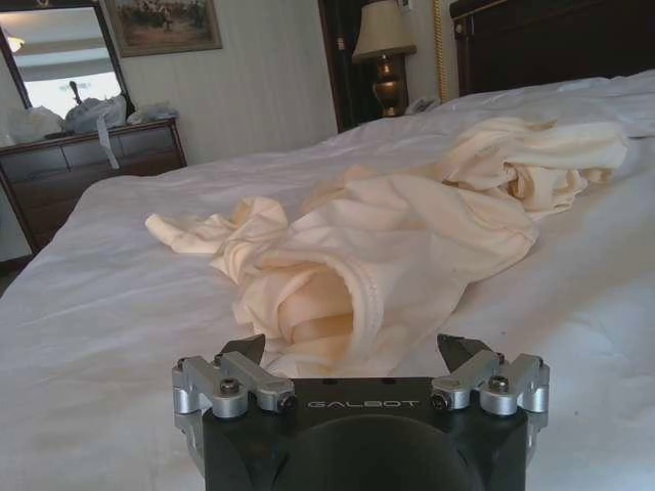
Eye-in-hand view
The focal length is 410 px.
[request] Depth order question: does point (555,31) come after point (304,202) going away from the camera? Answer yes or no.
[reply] yes
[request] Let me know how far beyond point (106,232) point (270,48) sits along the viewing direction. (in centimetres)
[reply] 294
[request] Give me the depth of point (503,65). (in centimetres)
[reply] 215
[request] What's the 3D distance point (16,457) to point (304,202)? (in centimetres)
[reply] 50
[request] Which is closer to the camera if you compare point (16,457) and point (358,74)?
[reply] point (16,457)
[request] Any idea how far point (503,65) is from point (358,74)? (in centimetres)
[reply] 197
